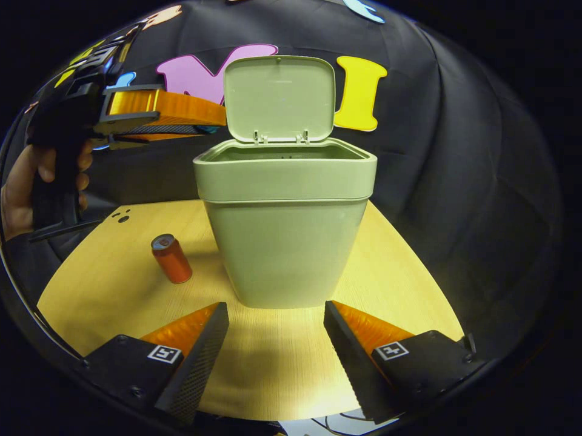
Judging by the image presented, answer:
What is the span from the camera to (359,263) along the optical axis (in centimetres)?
40.5

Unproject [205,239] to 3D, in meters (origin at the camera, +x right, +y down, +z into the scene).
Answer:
(-0.238, 0.068, 0.507)

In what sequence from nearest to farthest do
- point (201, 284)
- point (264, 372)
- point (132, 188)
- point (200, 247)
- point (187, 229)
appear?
point (264, 372)
point (201, 284)
point (200, 247)
point (187, 229)
point (132, 188)

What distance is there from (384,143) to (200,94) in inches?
23.22

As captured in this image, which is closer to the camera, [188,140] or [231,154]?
[231,154]

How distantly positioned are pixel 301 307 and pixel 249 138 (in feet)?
1.169

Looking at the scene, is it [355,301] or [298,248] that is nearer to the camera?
[298,248]

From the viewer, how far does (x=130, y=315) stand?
248 mm

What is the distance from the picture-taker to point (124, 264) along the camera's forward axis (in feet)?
1.247

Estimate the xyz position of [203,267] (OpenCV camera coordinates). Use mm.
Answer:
(-203, 131, 410)

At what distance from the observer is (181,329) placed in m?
0.087

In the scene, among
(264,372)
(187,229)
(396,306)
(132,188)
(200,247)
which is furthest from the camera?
(132,188)

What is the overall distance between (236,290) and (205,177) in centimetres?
22.3

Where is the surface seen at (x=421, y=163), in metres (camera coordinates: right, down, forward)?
(0.511, -0.240, 0.602)

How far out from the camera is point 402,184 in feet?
2.214

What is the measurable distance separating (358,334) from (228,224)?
6.66 inches

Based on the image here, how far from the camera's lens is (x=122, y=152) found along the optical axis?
1.517ft

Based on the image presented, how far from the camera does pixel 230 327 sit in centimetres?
27.3

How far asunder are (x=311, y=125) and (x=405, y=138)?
446 mm

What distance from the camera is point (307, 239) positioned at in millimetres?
216

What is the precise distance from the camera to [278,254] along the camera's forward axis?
0.228 m

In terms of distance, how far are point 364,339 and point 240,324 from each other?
0.886 ft

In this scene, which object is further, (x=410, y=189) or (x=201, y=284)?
(x=410, y=189)
